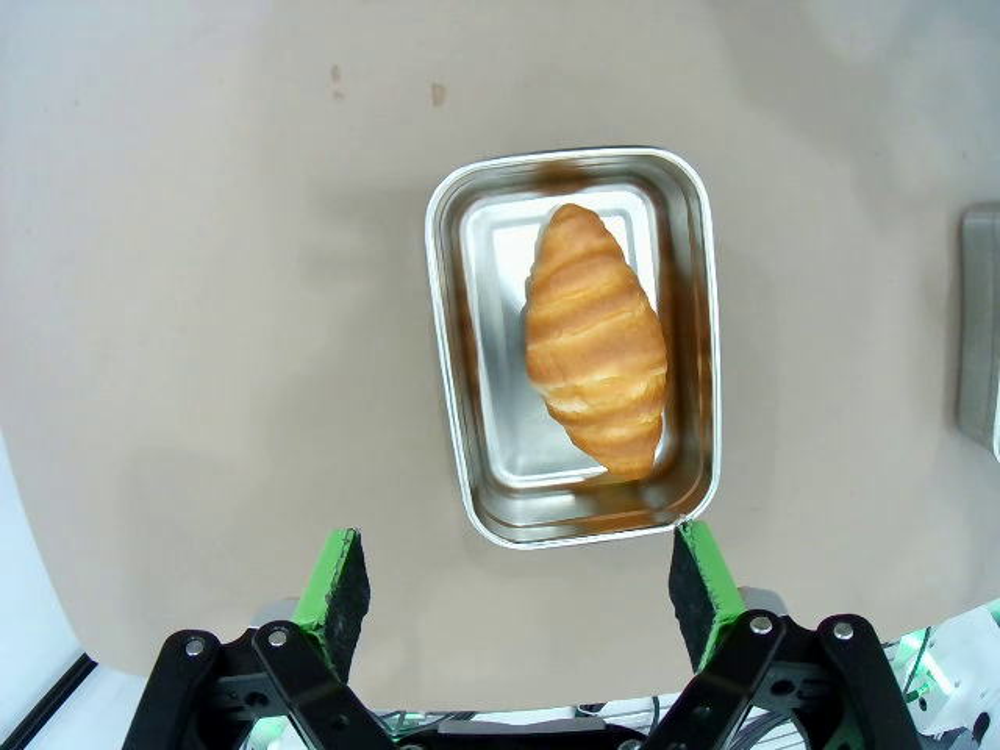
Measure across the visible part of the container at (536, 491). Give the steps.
True size ≈ 12.7 cm
Edges: (441, 360), (716, 331)
Apparent size = sqrt((716 - 441)^2 + (360 - 331)^2) = 277 px
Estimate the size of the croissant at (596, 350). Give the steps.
True size ≈ 12.5 cm
Edges: (596, 214), (596, 460)
Apparent size = 460 - 214 = 246 px
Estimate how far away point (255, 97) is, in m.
0.270
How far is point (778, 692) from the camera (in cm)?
8.8
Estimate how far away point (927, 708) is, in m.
0.509
